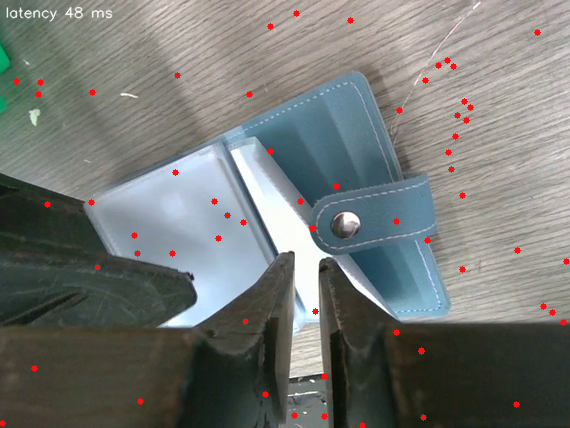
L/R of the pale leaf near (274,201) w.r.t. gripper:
left
